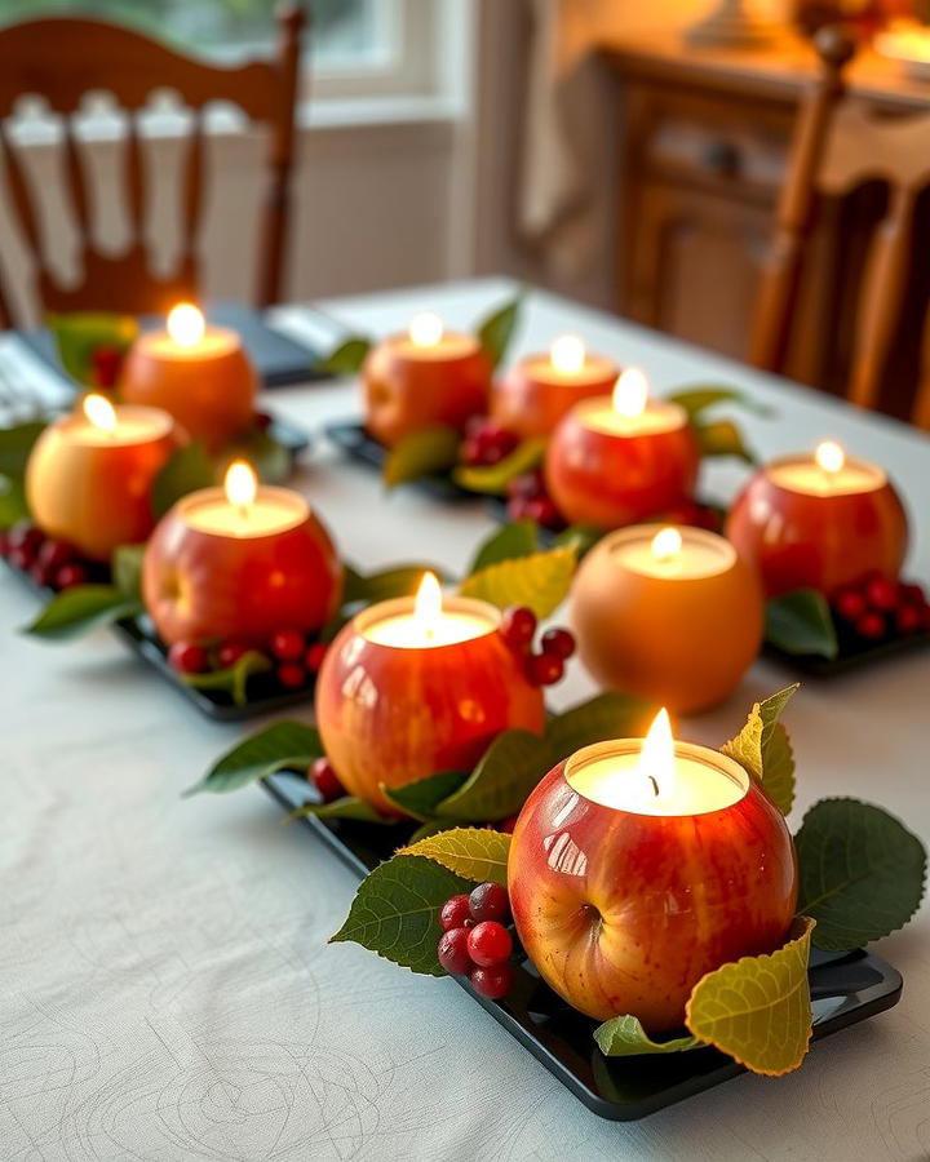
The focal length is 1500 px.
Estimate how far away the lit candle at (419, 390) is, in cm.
102.6
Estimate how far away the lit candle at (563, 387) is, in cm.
98.0
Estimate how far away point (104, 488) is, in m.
0.845
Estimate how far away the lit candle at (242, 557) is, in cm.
74.2
